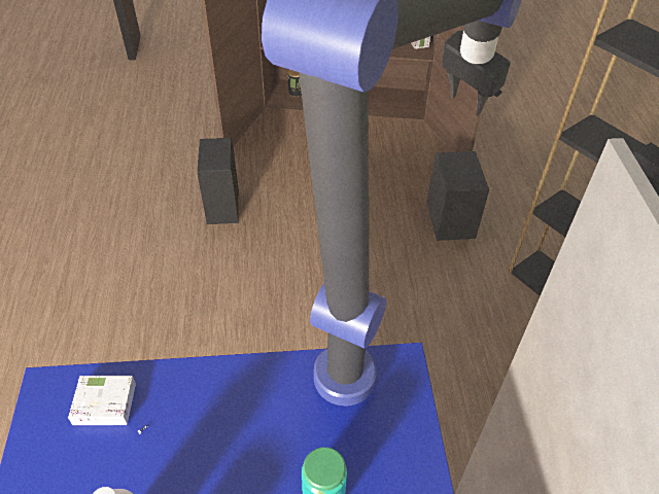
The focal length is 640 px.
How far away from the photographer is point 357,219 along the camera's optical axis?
2.351ft

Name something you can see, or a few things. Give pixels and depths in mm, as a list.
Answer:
- jar (323,472): 887 mm
- box (102,400): 1036 mm

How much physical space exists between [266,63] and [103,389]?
206.6 cm

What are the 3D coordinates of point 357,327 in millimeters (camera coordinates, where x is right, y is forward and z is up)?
(40, 907, -115)

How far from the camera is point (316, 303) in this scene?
925 millimetres

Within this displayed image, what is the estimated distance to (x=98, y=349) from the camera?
2051 mm

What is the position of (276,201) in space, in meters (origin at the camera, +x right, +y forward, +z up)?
(-0.209, 2.512, 0.180)

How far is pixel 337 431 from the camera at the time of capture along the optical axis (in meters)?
1.035

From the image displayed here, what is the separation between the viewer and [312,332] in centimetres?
210.5

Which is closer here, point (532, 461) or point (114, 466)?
point (114, 466)

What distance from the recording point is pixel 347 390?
3.430 feet

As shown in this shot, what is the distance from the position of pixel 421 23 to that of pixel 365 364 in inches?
24.04

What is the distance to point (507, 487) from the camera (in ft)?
4.337

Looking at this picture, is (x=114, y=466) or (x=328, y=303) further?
(x=114, y=466)

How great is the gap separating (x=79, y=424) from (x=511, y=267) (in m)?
1.625

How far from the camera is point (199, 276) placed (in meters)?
2.256

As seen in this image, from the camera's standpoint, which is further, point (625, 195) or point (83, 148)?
point (83, 148)

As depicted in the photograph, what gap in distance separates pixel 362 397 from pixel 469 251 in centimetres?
139.1
